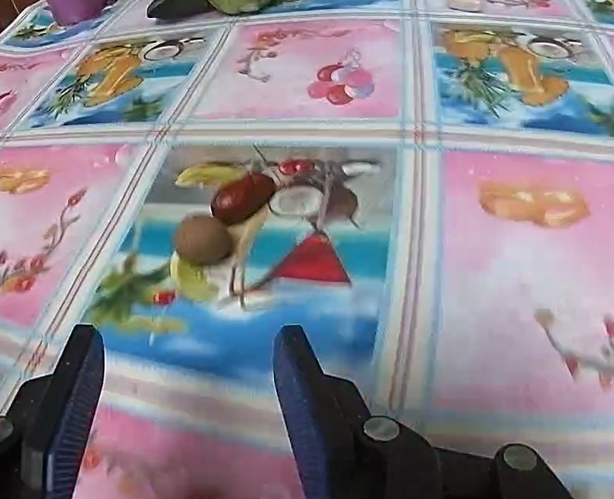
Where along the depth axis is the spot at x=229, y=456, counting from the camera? The depth is 14.9 centimeters.
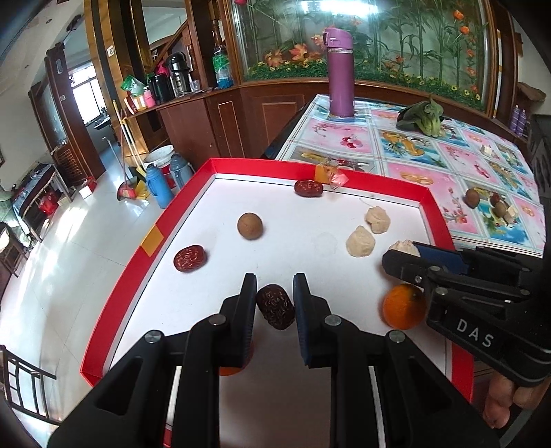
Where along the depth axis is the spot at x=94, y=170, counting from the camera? The depth is 230.3 centimeters.
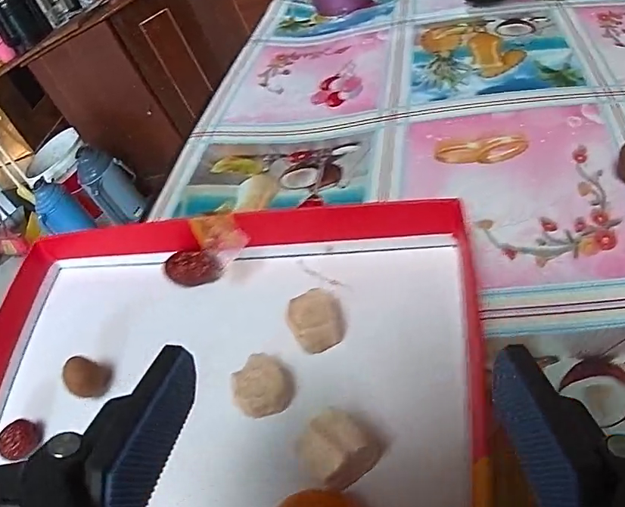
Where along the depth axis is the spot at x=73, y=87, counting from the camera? The depth is 135.7 centimeters.
